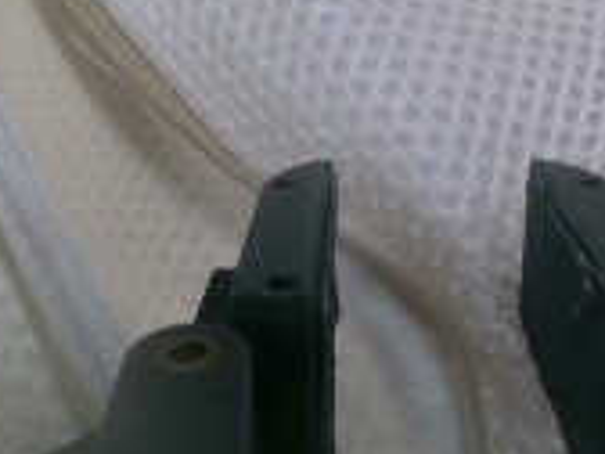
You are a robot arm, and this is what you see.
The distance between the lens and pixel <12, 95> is 14.7 cm.
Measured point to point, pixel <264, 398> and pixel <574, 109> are 5.7 cm apart.
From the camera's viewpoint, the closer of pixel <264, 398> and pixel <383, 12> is pixel <264, 398>.
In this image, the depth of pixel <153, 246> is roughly 11.5 cm.
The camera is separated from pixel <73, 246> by 11.7 cm.
